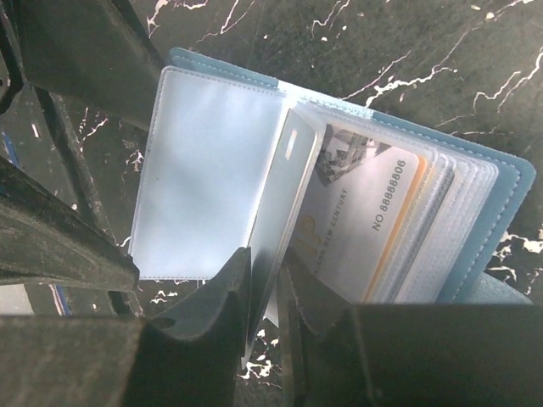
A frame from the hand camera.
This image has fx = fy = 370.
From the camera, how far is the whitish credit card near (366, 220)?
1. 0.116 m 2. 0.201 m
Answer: 1
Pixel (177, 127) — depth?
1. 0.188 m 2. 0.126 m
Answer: 2
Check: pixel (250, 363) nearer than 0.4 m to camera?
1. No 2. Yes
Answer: 2
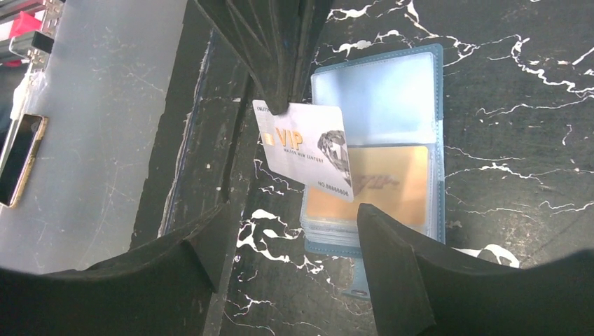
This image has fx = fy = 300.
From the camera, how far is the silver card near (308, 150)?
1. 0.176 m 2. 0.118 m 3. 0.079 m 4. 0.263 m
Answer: 1
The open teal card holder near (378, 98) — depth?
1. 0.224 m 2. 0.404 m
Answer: 1
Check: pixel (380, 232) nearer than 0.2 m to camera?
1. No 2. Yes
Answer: 2
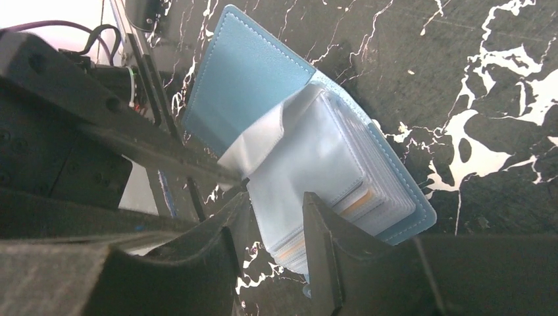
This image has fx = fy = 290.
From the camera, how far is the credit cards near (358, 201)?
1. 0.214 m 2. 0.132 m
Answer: 2
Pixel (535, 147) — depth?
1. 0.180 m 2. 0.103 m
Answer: 2
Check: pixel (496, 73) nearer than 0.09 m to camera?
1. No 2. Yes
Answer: 1
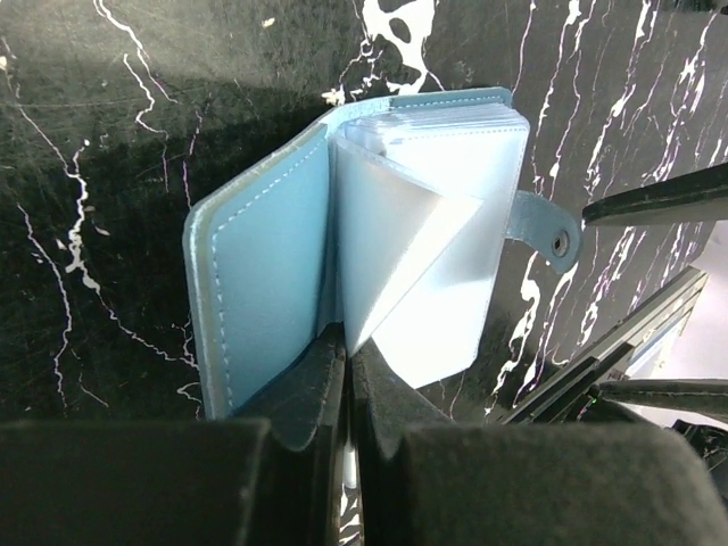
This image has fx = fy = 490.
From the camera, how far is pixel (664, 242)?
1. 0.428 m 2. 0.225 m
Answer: 1
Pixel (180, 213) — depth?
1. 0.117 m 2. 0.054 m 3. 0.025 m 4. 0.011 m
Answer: 1
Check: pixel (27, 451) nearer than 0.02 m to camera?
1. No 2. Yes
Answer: 1
